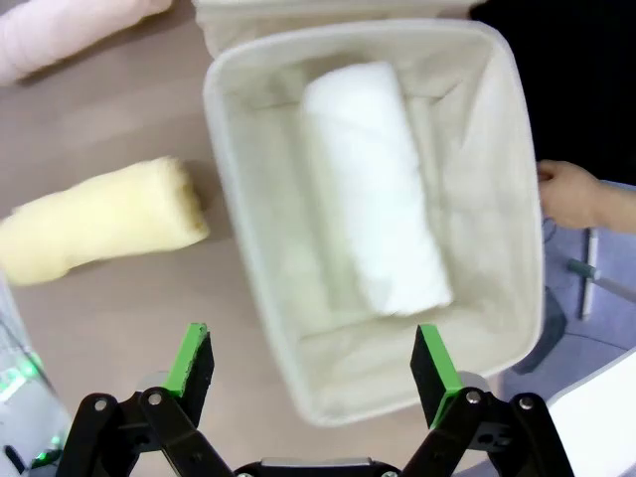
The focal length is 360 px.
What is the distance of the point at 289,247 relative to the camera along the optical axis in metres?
0.347

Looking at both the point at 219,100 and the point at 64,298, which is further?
the point at 64,298

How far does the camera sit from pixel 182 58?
292 mm

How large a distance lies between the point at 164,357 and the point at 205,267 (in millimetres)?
117

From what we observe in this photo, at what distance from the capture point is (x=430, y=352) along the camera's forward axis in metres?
0.118

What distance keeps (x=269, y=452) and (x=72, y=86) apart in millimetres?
480

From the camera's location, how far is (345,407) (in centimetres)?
27.4

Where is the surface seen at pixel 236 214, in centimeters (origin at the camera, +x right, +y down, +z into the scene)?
(-5.0, -1.9, 21.6)

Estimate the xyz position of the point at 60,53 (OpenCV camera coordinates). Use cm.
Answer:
(-24.7, -18.4, 24.5)

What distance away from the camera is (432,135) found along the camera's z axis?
1.103ft

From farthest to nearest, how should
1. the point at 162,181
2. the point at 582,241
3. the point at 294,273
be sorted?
the point at 582,241
the point at 294,273
the point at 162,181

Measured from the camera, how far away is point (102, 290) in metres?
0.333

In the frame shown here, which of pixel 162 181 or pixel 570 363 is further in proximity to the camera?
pixel 570 363

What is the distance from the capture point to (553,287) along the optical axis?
5.207 feet

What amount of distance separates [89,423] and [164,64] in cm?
32.0

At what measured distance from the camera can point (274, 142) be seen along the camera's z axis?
1.057 feet

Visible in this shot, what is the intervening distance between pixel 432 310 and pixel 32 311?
459 millimetres

